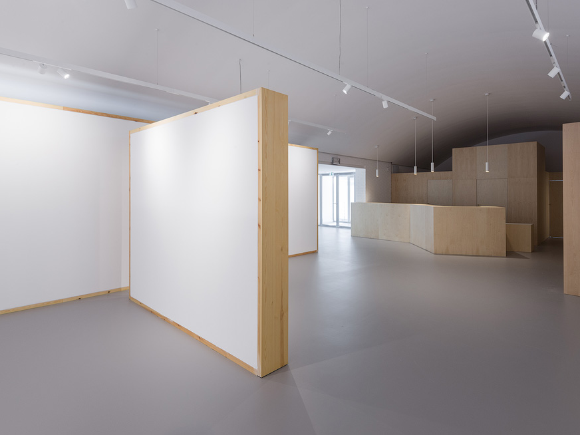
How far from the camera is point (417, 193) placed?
47.2 ft

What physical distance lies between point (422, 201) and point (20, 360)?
13873mm

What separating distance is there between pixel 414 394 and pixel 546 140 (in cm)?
1572

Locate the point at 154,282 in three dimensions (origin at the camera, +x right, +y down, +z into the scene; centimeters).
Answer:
(-174, 83, 423)

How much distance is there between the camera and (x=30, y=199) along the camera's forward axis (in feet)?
14.5

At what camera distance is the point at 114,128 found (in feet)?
16.7

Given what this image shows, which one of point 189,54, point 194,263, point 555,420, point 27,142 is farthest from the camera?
point 189,54

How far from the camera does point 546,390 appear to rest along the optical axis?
2.50 metres

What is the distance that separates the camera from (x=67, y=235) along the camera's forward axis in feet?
15.4

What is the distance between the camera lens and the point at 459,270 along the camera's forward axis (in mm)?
6486

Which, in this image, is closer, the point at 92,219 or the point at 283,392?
the point at 283,392

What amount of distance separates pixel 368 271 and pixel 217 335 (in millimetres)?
3937

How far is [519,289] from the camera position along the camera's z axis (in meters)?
5.20

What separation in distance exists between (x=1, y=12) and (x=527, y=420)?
6522mm

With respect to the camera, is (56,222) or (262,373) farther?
(56,222)

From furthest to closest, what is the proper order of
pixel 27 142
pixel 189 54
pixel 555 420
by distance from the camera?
pixel 189 54 → pixel 27 142 → pixel 555 420

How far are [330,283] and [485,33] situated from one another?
5.47 m

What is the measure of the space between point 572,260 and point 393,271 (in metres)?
2.63

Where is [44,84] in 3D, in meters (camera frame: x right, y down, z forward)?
(-3.92, -2.13, 5.22)

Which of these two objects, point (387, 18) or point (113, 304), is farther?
point (387, 18)

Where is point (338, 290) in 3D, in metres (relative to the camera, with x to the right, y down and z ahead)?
(0.76, 1.13, 5.17)

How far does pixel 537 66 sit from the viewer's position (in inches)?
295

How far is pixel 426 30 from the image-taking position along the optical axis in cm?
609
